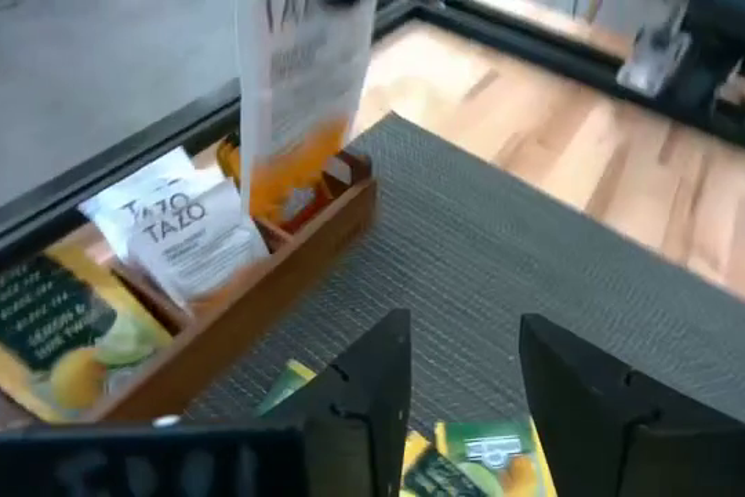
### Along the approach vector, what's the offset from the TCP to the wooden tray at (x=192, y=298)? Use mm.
Estimated 141 mm.

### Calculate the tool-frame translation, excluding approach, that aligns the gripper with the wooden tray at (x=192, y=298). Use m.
Move the gripper 0.151 m left and 0.060 m down.

